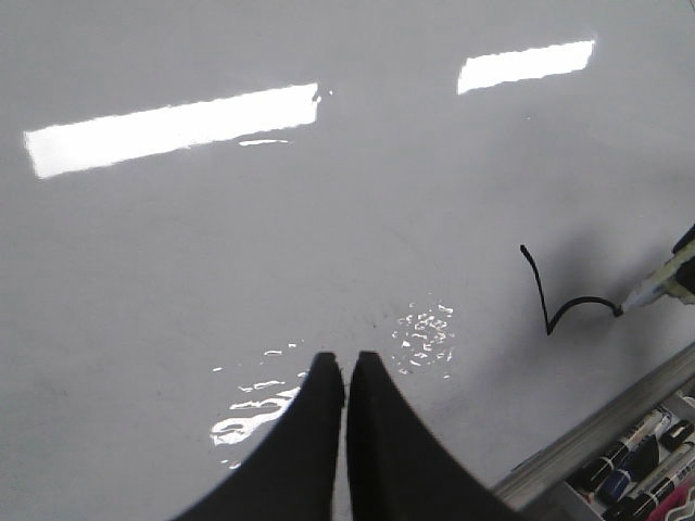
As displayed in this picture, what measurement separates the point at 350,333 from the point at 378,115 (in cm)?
13.1

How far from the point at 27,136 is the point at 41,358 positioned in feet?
0.312

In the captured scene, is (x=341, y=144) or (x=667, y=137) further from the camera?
(x=667, y=137)

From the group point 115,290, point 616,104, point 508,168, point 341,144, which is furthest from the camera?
point 616,104

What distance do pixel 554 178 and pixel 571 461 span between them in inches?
7.22

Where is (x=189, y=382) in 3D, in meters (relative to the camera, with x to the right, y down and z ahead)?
(-0.070, 0.064, 0.238)

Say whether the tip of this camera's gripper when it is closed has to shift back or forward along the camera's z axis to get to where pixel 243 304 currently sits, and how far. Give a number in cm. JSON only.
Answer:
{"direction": "forward", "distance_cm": 14.1}

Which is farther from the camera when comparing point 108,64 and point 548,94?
point 548,94

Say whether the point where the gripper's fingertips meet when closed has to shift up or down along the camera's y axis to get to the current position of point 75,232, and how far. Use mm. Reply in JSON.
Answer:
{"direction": "up", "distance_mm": 36}

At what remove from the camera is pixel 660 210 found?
1.410 feet

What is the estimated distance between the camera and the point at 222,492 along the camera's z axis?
65mm

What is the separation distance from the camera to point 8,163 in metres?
0.228

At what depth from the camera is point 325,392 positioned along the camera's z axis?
93 millimetres

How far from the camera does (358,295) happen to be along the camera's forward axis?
28.5cm

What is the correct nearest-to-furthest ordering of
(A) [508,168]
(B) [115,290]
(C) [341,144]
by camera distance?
(B) [115,290]
(C) [341,144]
(A) [508,168]

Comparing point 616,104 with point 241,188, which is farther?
point 616,104

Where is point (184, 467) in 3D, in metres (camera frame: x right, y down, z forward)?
(-0.070, 0.098, 0.231)

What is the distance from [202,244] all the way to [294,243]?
0.047 m

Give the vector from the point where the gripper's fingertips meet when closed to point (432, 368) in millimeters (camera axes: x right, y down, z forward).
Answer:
(47, 38, 178)

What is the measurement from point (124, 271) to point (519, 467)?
0.235 meters

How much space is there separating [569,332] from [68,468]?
0.292 metres

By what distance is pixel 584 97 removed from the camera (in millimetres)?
412

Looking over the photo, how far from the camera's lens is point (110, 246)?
238 mm

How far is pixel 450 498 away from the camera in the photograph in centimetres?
6.5

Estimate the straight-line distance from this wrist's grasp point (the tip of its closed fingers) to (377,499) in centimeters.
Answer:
5.1

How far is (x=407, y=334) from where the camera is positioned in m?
0.292

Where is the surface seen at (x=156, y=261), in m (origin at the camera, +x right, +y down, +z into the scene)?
(-0.087, 0.010, 0.245)
